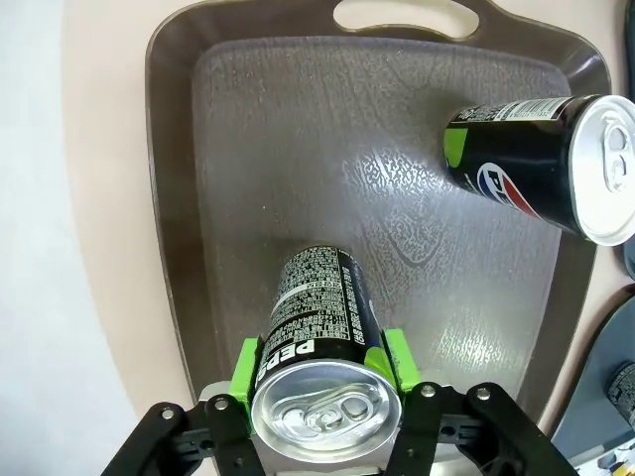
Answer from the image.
camera to the point at 478,82 distance pls
Use cm. -> 18.8 cm
camera to the point at 386,325 distance pls
Use cm. -> 23.8 cm
camera to the point at 162,432 distance pls
Use cm. -> 9.8 cm
camera to the point at 52,457 distance pls
Use cm. -> 31.6 cm
camera to the point at 101,17 distance pls
Use cm. -> 17.0 cm
camera to the point at 152,311 distance pls
Use cm. -> 23.6 cm
